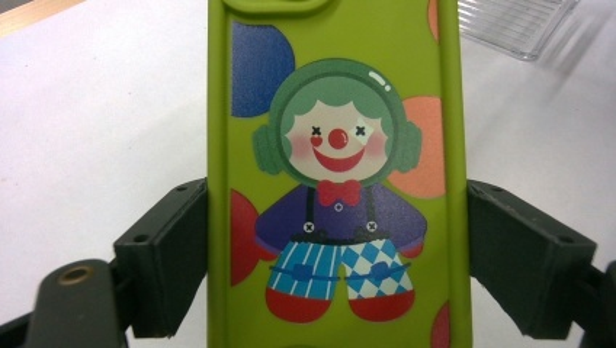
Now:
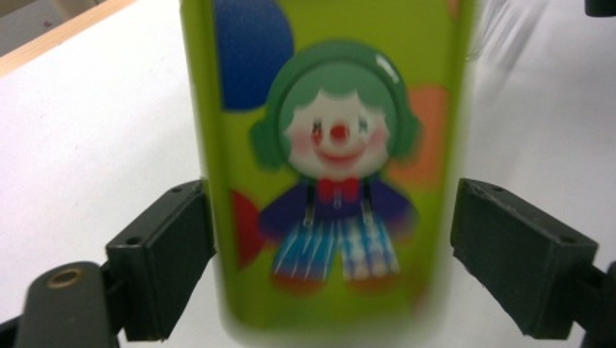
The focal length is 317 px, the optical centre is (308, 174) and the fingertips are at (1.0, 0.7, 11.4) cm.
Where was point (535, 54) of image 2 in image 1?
[594, 64]
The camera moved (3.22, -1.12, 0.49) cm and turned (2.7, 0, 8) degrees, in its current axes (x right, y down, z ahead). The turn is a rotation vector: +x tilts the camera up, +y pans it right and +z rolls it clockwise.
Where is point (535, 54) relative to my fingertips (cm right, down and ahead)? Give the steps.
Same point in image 1: (594, 64)
Lens distortion: small
Corrected for the turn = (594, 64) rotated by (-2.7, 0, -8) degrees = (572, 43)
Shift in x = 572 - 535 = 37 px
Pixels from centre = 572 - 308 = 264 px
Depth = (focal length * move right - pixels from centre * move ahead) / shift = (317 * 3.22 - 264 * 0.49) / 37 = (1020.74 - 129.36) / 37 = 891.38 / 37 = 24.1 cm
Right of the camera ≈ 17.5 cm
Down from the camera ≈ -9.3 cm
Offset = (right, down, depth) - fingertips = (17.5, -9.3, 24.1) - (1.0, 0.7, 11.4) = (16.5, -10.0, 12.7) cm
Would closing now pinch that exact spot? no
